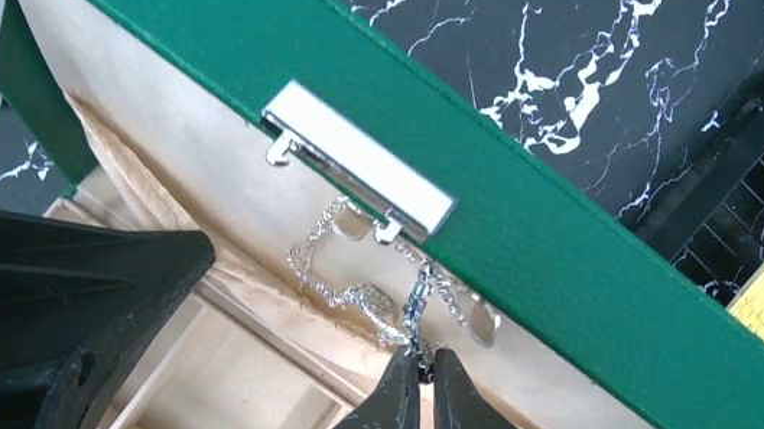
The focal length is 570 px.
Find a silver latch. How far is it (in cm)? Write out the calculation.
Position in the image: (317, 133)
Endpoints: (264, 108), (433, 233)
Apparent span = sqrt((433 - 264)^2 + (233 - 108)^2) = 210 px
Real span ≈ 3.3 cm
Depth = focal length * real span / apparent span = 570 * 3.3 / 210 = 9.0 cm
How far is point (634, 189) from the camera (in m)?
0.339
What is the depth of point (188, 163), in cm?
19.5
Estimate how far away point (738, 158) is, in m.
0.298
